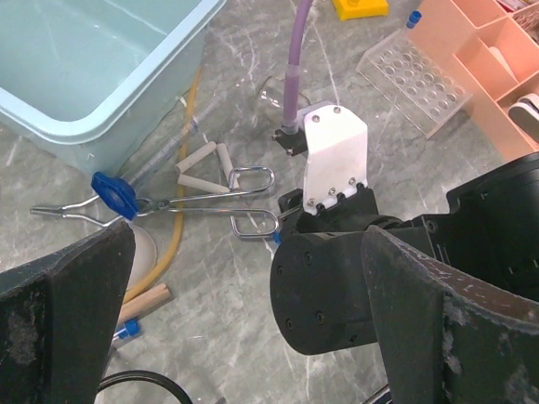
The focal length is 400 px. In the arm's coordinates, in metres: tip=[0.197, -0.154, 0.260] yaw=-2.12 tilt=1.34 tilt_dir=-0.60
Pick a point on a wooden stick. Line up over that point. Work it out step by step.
Wooden stick: at (155, 296)
Going straight down, the gripper lands at: (202, 317)
Gap right in the picture ≈ -0.044 m
Gap up in the picture ≈ 0.014 m
Picture right, in the arm's axes = (cos(yaw), sin(yaw)) = (cos(-2.12), sin(-2.12)) = (-0.522, -0.853)
Picture up, in the arm's axes = (-sin(yaw), cos(yaw)) = (0.853, -0.522)
Move = gap right × picture right + gap up × picture up = -0.044 × (-0.522, -0.853) + 0.014 × (0.853, -0.522) = (0.035, 0.030) m
New position = tip + move = (0.197, -0.154) + (0.035, 0.030) = (0.232, -0.124) m
Length of the move = √(0.035² + 0.030²) = 0.046 m
Already lined up (within 0.02 m)? 0.046 ≥ 0.02, so no
